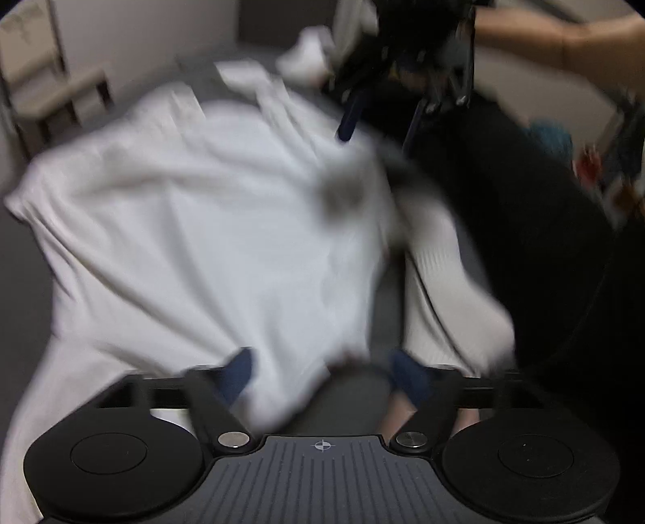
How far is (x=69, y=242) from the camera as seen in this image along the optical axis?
26.7 centimetres

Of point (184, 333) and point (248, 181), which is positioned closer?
point (184, 333)

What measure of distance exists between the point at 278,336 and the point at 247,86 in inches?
20.13

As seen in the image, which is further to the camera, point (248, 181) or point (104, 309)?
point (248, 181)

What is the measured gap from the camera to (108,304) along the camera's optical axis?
0.24m

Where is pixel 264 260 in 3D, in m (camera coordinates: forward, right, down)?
(0.298, -0.058, -0.002)

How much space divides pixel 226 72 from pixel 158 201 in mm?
411

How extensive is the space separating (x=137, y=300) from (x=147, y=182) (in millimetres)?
182

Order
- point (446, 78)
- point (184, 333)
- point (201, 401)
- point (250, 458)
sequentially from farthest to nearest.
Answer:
point (184, 333), point (446, 78), point (201, 401), point (250, 458)

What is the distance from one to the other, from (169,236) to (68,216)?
0.17 meters

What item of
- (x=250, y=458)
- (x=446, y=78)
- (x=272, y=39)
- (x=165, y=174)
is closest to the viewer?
(x=250, y=458)

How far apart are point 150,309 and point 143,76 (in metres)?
1.95

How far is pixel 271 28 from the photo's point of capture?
6.087 feet

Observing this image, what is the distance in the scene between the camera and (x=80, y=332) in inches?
8.48

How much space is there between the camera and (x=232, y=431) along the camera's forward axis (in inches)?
2.45

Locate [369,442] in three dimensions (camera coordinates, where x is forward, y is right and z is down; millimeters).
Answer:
(59, 11, 40)

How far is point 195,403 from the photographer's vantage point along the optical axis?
0.07m

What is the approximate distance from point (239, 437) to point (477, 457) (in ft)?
0.17

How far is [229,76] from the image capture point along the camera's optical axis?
1.760 ft

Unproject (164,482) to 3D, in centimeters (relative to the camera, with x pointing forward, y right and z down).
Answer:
(4.0, -3.0, 4.1)

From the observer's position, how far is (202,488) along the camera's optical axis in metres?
0.04

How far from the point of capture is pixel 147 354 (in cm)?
21.9

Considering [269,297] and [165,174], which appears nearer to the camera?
[269,297]
